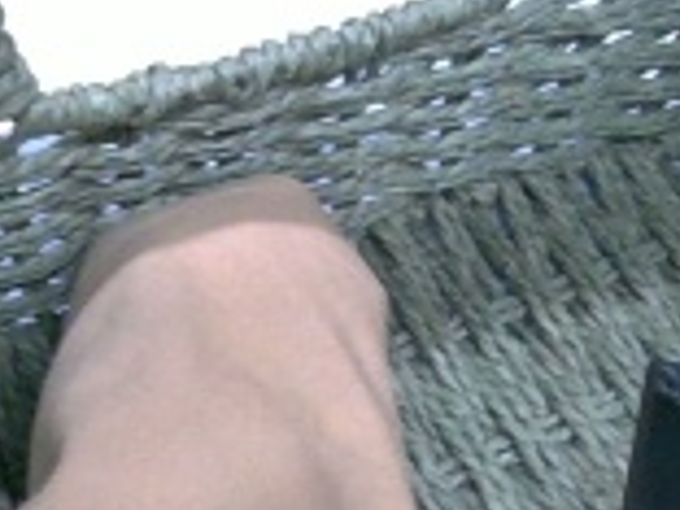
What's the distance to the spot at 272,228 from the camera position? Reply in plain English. The depth is 16.2 cm.
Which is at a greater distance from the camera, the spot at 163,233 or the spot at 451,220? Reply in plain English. The spot at 451,220 is further away.
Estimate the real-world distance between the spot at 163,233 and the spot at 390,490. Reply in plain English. About 5.7 cm, straight-line.
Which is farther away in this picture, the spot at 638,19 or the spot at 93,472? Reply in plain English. That's the spot at 638,19.
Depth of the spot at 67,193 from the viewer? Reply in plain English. Somewhere near 16.5 cm.
